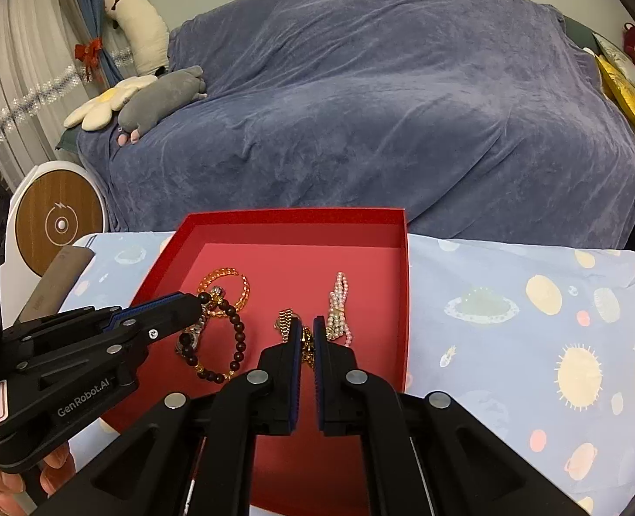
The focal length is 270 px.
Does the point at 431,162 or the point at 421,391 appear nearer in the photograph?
the point at 421,391

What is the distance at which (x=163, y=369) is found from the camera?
0.691ft

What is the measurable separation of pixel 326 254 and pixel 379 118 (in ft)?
1.52

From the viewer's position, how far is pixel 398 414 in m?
0.06

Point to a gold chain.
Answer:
(306, 343)

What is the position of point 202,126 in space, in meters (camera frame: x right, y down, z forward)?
(-0.352, -0.407, 0.703)

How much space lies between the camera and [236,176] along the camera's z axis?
0.74 m

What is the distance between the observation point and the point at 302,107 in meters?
0.63

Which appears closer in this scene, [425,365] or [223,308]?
[425,365]

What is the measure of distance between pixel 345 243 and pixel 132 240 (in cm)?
34.3

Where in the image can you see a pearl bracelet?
(339,308)

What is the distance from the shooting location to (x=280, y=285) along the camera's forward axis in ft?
0.85

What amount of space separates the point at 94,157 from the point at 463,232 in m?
1.39

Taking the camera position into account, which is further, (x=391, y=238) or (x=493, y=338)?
(x=391, y=238)

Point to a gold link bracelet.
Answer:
[285,321]

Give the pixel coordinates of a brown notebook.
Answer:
(58, 277)

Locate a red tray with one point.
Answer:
(298, 218)

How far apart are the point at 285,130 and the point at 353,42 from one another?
0.50 meters

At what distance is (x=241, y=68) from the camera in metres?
0.92

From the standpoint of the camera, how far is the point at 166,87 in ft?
2.66

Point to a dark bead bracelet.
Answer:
[237, 343]

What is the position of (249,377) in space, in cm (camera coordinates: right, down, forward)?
(-2.1, 3.8, 7.7)

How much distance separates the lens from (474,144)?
526 millimetres
